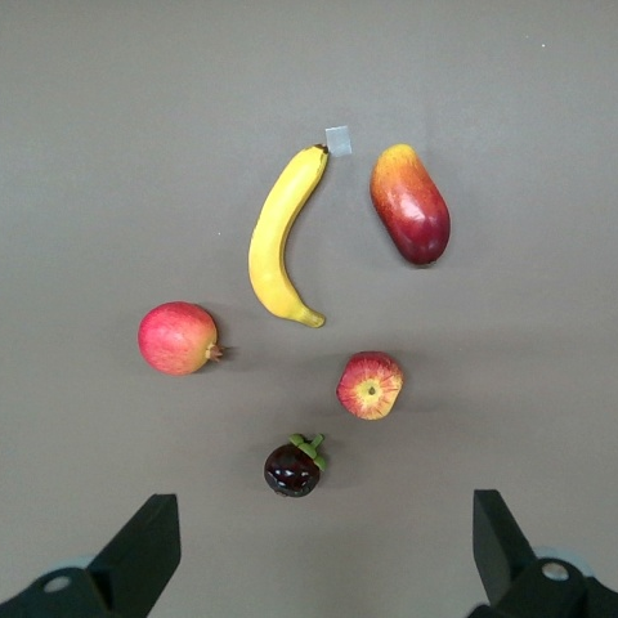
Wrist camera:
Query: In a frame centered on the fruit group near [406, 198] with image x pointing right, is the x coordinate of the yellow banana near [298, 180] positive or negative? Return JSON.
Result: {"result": "negative"}
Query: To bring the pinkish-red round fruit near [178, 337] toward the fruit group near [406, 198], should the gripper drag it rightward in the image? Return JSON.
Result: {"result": "yes"}
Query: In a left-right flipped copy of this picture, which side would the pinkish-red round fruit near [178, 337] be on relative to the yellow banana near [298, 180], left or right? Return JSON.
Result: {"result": "right"}
